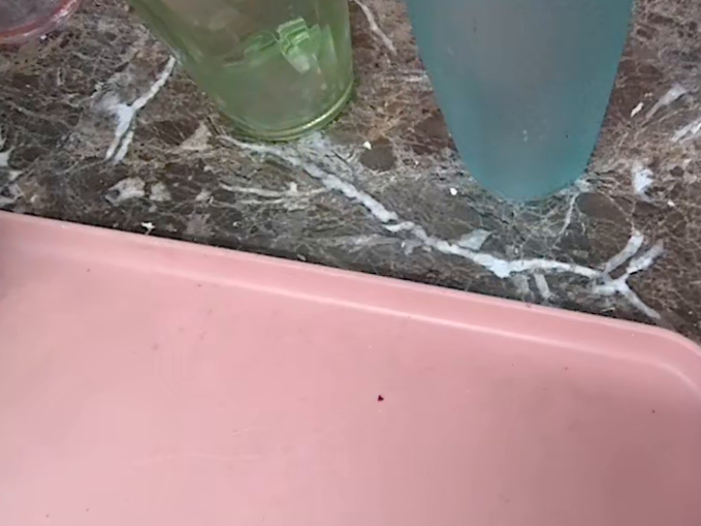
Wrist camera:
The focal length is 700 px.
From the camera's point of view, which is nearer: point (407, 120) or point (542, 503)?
point (542, 503)

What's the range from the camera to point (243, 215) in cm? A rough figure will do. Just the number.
32

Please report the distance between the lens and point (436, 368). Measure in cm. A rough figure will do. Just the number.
26

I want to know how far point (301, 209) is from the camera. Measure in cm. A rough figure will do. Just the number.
31

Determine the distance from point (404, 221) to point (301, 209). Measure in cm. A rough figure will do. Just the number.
5

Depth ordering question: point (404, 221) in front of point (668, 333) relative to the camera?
No.

